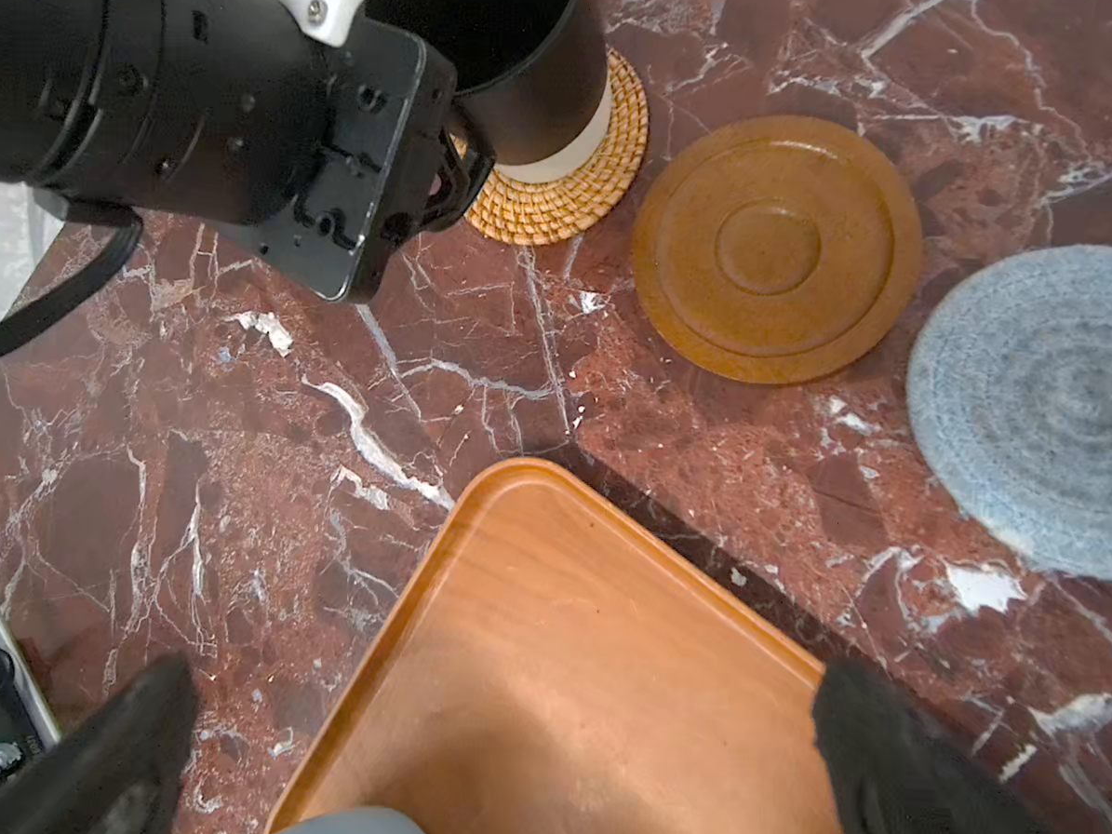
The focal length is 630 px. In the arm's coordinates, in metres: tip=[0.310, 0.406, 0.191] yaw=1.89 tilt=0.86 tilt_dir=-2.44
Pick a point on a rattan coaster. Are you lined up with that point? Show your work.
Rattan coaster: pixel (591, 195)
Going straight down, the gripper lands at: (664, 599)
Gap right in the picture ≈ -0.018 m
Gap up in the picture ≈ 0.167 m
Picture right, in the arm's axes = (cos(yaw), sin(yaw)) = (cos(1.89), sin(1.89)) = (-0.314, 0.949)
Picture up, in the arm's axes = (-sin(yaw), cos(yaw)) = (-0.949, -0.314)
Move = gap right × picture right + gap up × picture up = -0.018 × (-0.314, 0.949) + 0.167 × (-0.949, -0.314) = (-0.153, -0.070) m
Target = tip + move = (0.310, 0.406) + (-0.153, -0.070) = (0.157, 0.336) m
Length of the move = √((-0.153)² + (-0.070)²) = 0.168 m
Lined up (within 0.02 m)? 0.168 ≥ 0.02, so no
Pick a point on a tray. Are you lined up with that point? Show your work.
Tray: pixel (591, 614)
Going straight down, the gripper lands at: (664, 599)
Gap right in the picture ≈ -0.030 m
Gap up in the picture ≈ -0.006 m
Picture right, in the arm's axes = (cos(yaw), sin(yaw)) = (cos(1.89), sin(1.89)) = (-0.314, 0.949)
Picture up, in the arm's axes = (-sin(yaw), cos(yaw)) = (-0.949, -0.314)
Move = gap right × picture right + gap up × picture up = -0.030 × (-0.314, 0.949) + (-0.006) × (-0.949, -0.314) = (0.015, -0.027) m
Target = tip + move = (0.310, 0.406) + (0.015, -0.027) = (0.325, 0.379) m
Length of the move = √(0.015² + (-0.027)²) = 0.031 m
Lined up (within 0.02 m)? 0.031 ≥ 0.02, so no
